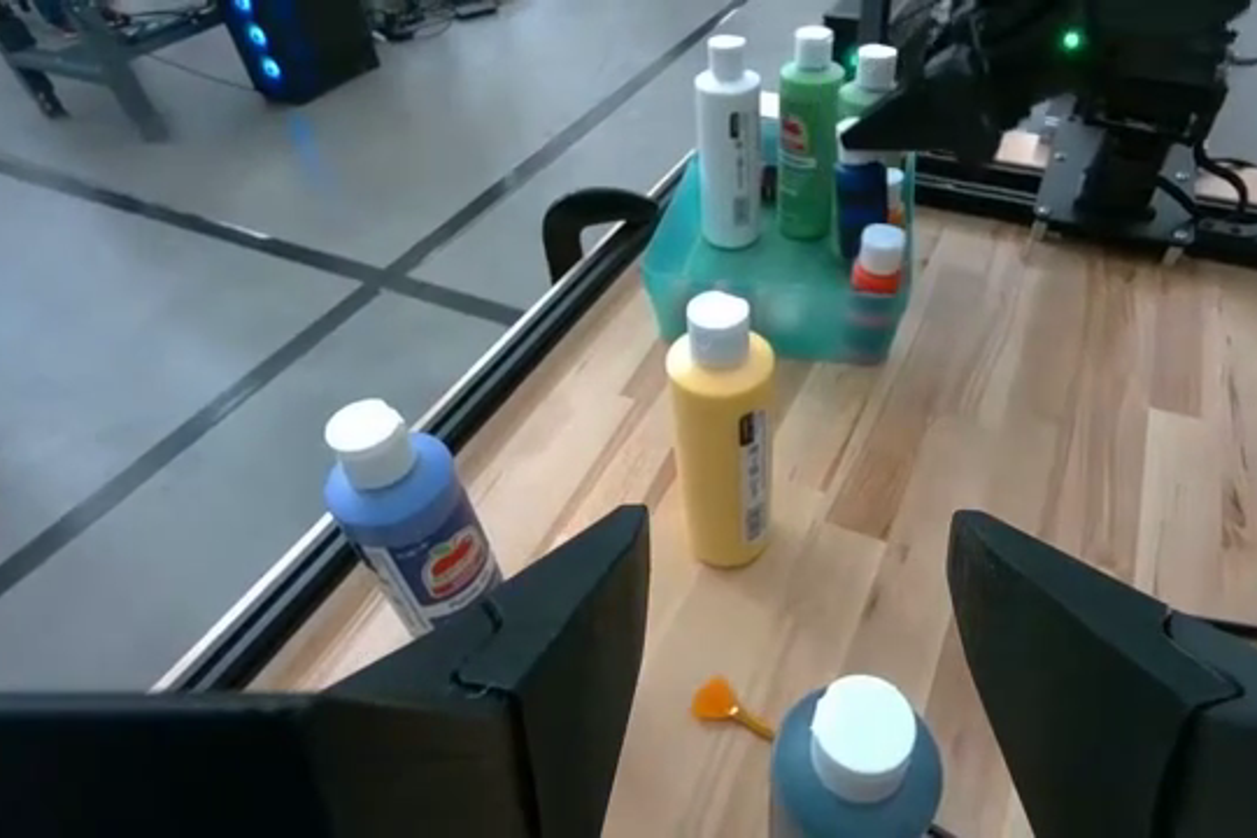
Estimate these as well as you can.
In the actual world, the bottle at x=720, y=359 is how far from the white cap at x=864, y=725? (in inches) Reply in plain English.
6.7in
Is the bottle at x=720, y=359's width under 0.9in? True or false?
false
Estimate the distance between the camera and the bottle at x=720, y=359. (in inches) Reply in plain English.
It's roughly 12.8in from the lens.
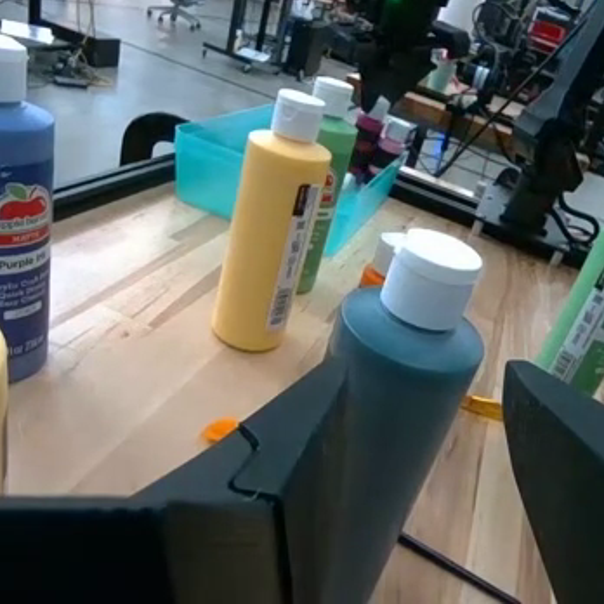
Is the yellow bottle at x=283, y=170's width under 0.9in? True or false?
false
Estimate the distance between the camera and the yellow bottle at x=283, y=170. (in inches) Reply in plain English.
It's roughly 13.1in from the lens.
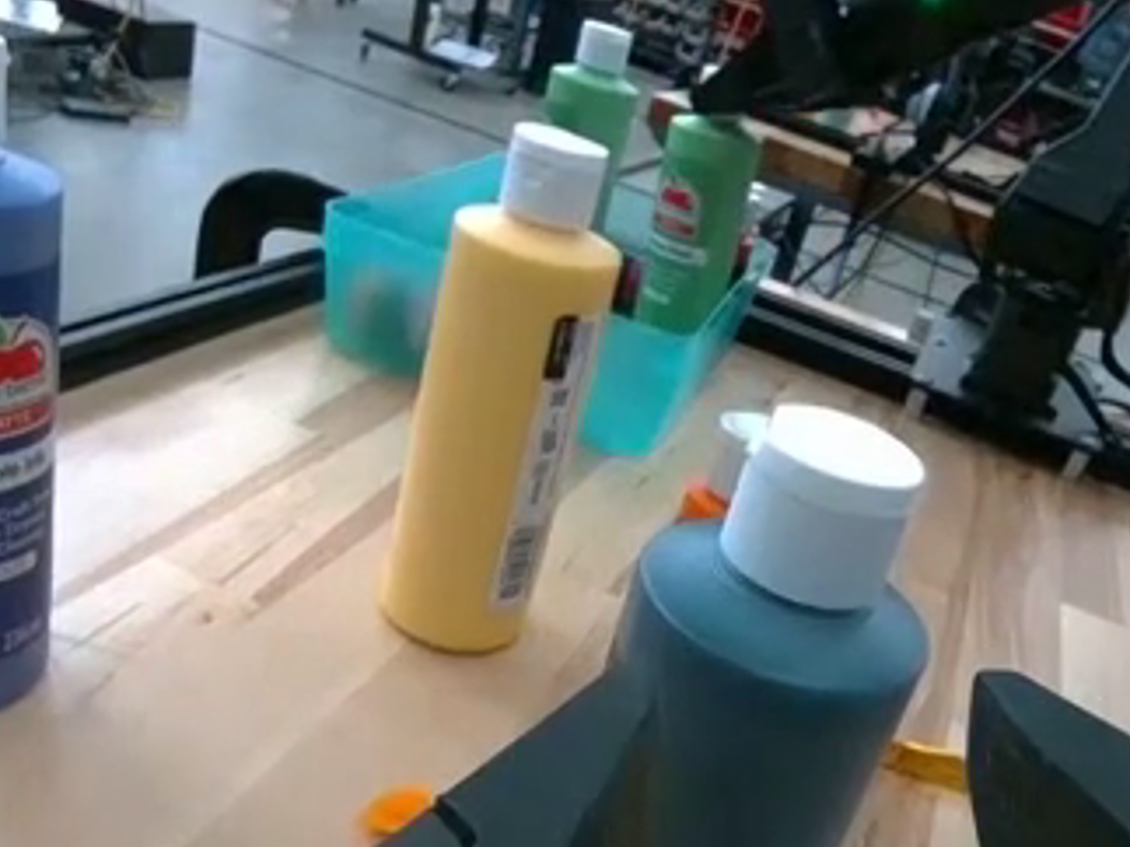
Estimate the distance between the camera and the yellow bottle at x=526, y=285. (in inches) Reply in plain English.
It's roughly 13.0in from the lens.
